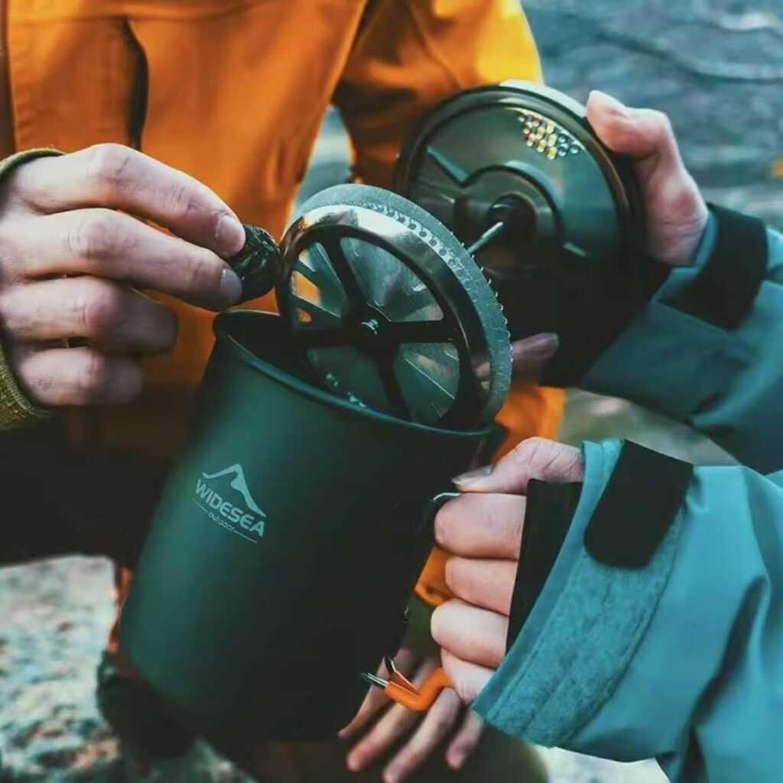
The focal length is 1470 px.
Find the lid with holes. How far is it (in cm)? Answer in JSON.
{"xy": [524, 182], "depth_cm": 58.5}
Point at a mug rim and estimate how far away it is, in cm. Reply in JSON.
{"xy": [320, 392], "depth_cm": 44.3}
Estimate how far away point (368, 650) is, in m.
0.489
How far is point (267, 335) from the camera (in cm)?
51.7
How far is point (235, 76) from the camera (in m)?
0.600
